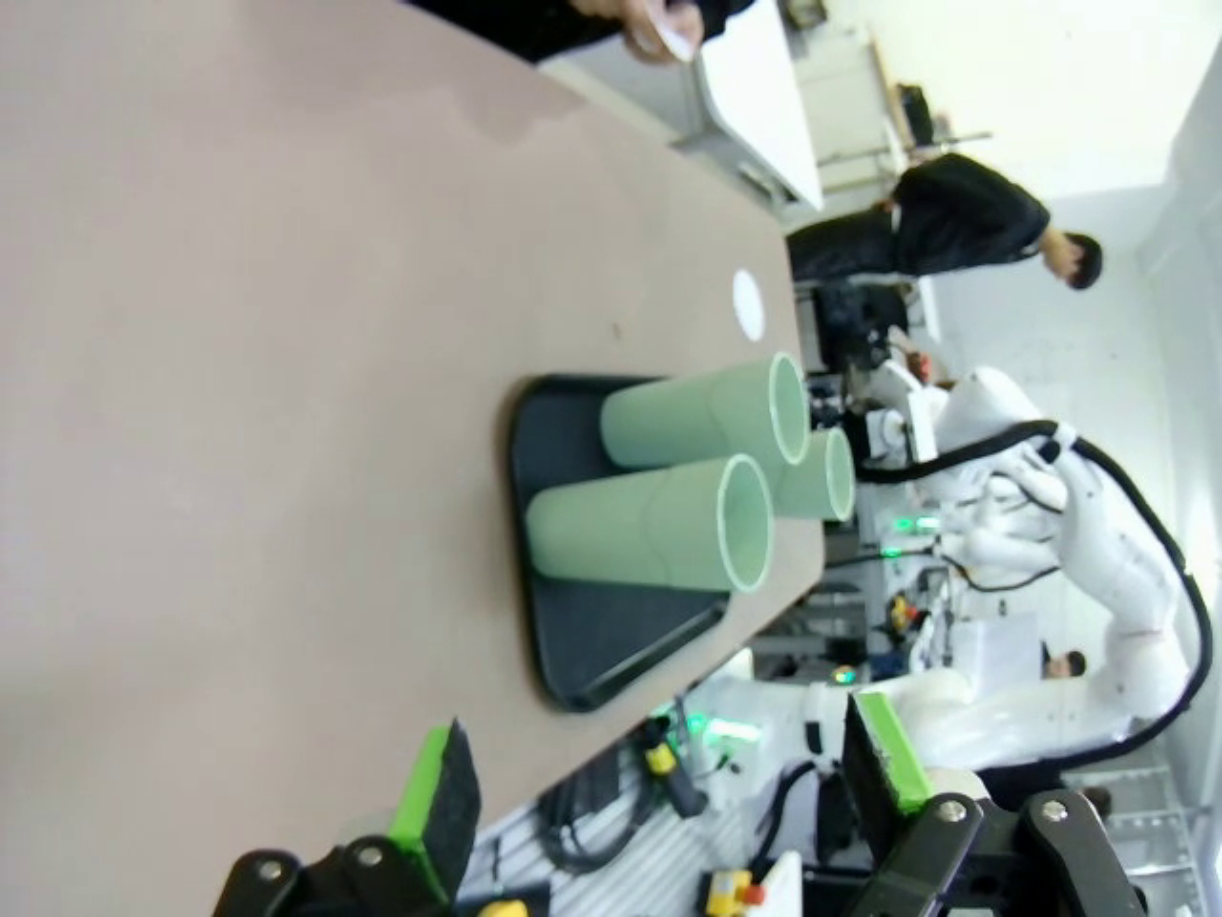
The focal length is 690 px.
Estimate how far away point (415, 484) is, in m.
0.46
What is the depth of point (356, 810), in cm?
37.0
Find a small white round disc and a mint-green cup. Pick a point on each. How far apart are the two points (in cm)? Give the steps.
Small white round disc: at (749, 314), depth ≈ 96.7 cm
Mint-green cup: at (684, 526), depth ≈ 41.3 cm
Difference across the image ≈ 30.9 cm
Depth difference = 96.7 - 41.3 = 55.4 cm
Total distance = √(difference across the image² + depth difference²) = √(30.9² + 55.4²) = 63.4 cm
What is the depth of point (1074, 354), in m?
4.00
